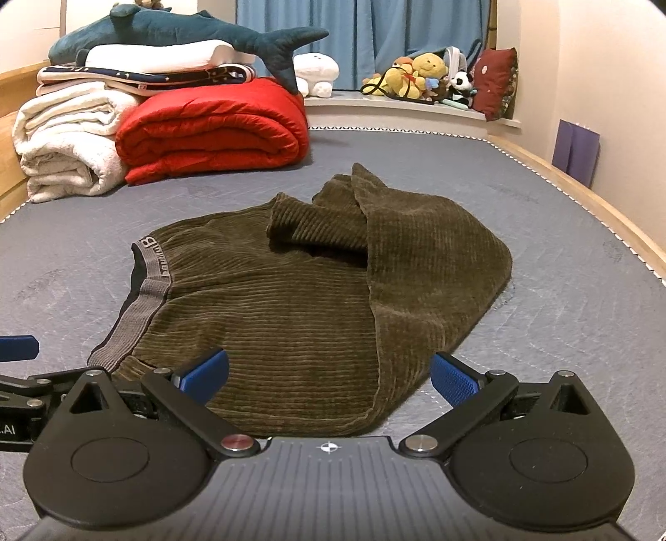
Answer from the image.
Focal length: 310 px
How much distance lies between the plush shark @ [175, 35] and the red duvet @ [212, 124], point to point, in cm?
46.1 centimetres

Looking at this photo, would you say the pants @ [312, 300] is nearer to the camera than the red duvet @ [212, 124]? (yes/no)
yes

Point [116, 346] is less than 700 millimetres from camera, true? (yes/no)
yes

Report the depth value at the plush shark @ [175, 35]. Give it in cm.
69.5 centimetres

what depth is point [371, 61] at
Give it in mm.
1499 millimetres

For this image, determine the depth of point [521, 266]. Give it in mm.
448 millimetres

